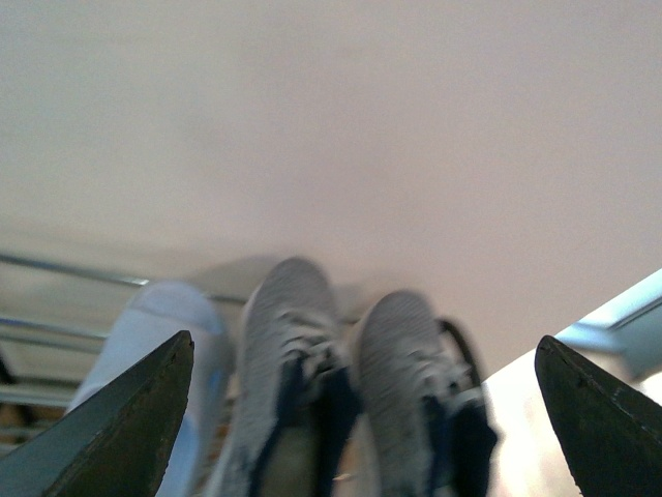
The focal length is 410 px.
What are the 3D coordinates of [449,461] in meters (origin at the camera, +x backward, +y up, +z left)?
(-0.283, -0.144, -0.082)

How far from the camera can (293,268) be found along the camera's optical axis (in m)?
0.392

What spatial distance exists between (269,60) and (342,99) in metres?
0.054

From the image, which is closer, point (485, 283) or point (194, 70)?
point (194, 70)

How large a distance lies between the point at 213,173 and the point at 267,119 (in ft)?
0.215

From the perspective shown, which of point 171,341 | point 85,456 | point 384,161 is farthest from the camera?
point 384,161

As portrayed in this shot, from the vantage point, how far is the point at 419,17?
245 millimetres

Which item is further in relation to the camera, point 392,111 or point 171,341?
point 392,111

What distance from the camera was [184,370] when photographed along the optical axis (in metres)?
0.086

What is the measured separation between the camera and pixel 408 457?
29.1 cm

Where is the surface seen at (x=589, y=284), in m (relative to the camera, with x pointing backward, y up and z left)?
(-0.436, -0.033, -0.275)

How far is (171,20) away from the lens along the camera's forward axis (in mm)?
245

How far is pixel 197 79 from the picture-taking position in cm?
27.1

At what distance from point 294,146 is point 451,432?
240 mm

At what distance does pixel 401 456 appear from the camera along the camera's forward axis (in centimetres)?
29.5

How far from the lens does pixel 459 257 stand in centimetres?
39.5

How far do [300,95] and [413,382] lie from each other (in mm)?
230

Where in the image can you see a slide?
(156, 331)
